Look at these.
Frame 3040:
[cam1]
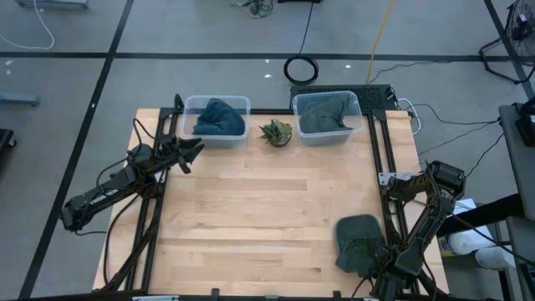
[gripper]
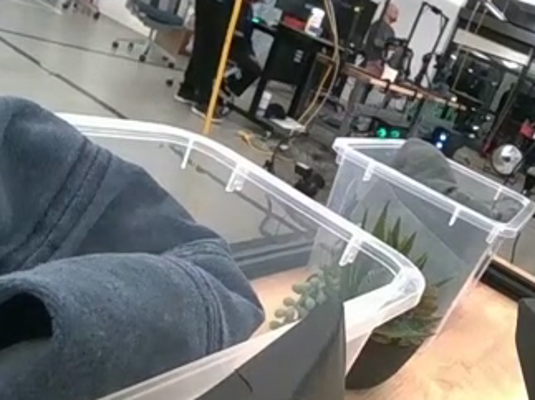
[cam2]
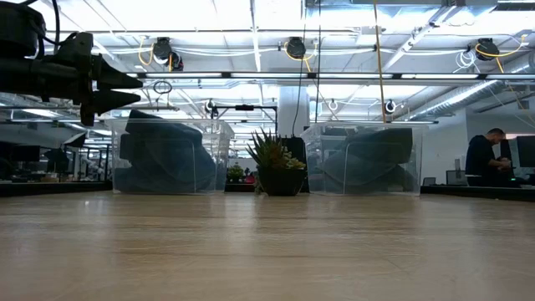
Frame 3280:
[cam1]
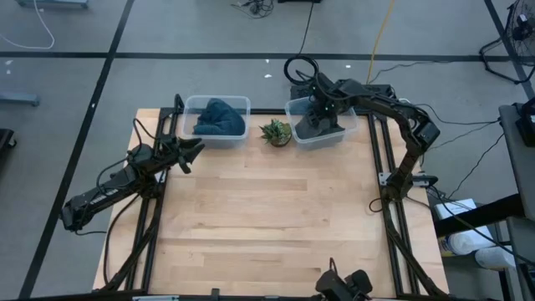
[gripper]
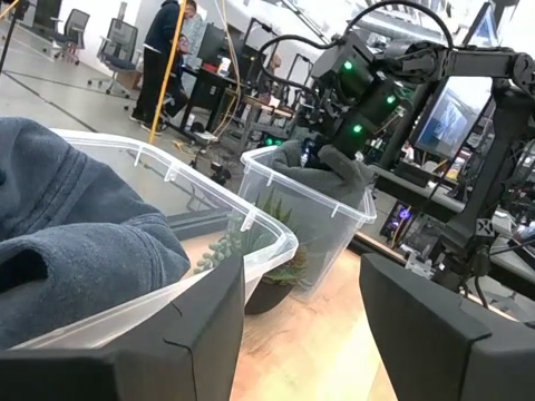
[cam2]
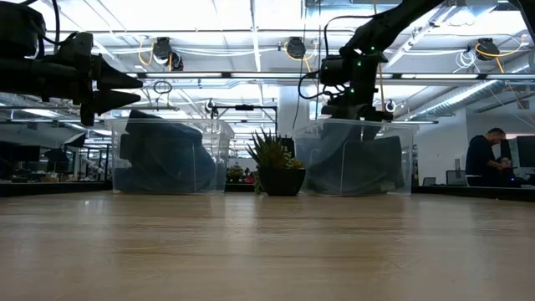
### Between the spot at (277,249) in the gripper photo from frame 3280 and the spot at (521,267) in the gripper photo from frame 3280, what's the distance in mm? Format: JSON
{"value_mm": 1129}

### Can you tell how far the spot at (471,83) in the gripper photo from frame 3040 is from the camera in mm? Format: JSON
{"value_mm": 5475}

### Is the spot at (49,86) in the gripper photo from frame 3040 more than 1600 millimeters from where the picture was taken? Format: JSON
{"value": true}

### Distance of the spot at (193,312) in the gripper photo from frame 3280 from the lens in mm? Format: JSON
{"value_mm": 70}

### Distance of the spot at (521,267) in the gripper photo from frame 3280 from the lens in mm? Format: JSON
{"value_mm": 1064}

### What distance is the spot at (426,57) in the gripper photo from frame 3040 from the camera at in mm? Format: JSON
{"value_mm": 5517}

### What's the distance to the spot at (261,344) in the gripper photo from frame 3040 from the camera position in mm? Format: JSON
{"value_mm": 158}

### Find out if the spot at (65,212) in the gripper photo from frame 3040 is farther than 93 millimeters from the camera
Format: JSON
{"value": true}

